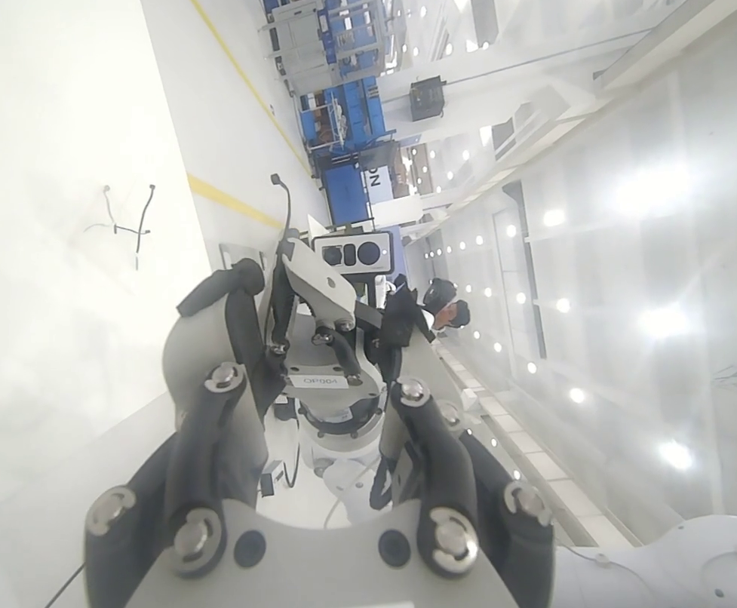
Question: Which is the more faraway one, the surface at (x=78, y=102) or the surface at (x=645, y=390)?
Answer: surface at (x=645, y=390)

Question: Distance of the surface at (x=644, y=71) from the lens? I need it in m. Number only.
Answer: 4.66

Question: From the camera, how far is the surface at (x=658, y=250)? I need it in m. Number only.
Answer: 4.55

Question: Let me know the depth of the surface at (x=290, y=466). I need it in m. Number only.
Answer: 2.57

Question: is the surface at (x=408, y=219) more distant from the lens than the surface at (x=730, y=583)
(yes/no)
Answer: yes

